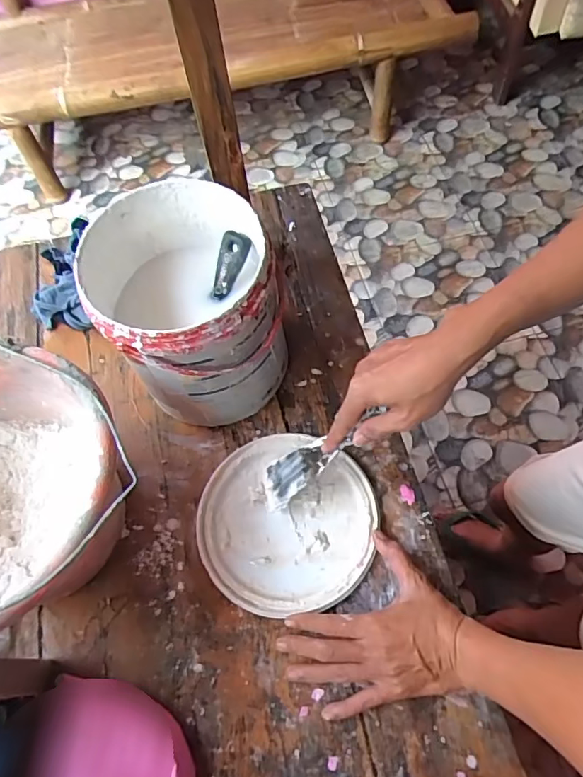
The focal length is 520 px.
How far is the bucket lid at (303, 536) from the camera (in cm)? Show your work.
Endpoints: (284, 433), (284, 619)
Physical size: about 18.8 cm
Size in pixels = 619 - 433 = 186 px
Distance from the camera = focal length * physical size / size in pixels = 520 * 18.8 / 186 = 52.6 cm
